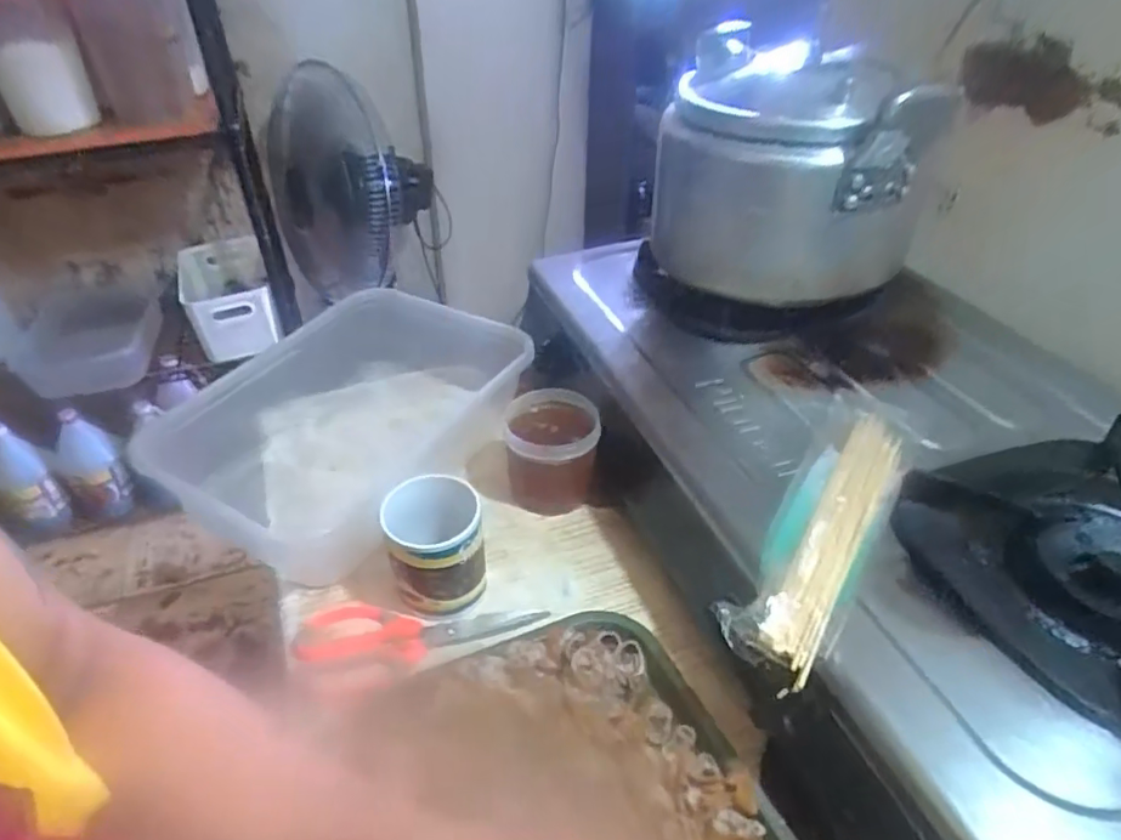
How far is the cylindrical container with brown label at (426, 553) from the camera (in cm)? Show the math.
Endpoints: (432, 474), (432, 615)
Real span ≈ 11.7 cm
Span in the image = 615 − 474 = 141 px
Focal length ≈ 690 px
Depth = focal length × real span / span in the image = 690 × 11.7 / 141 = 57.3 cm
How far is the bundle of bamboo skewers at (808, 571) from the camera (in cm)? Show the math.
Endpoints: (892, 430), (746, 662)
Real span ≈ 18.2 cm
Span in the image = √((892 − 746)² + (662 − 430)²) = 274 px
Depth = focal length × real span / span in the image = 690 × 18.2 / 274 = 45.8 cm
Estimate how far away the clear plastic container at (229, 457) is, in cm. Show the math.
Endpoints: (210, 531), (455, 309)
Real span ≈ 34.6 cm
Span in the image = √((455 − 210)² + (531 − 309)²) = 331 px
Depth = focal length × real span / span in the image = 690 × 34.6 / 331 = 72.1 cm
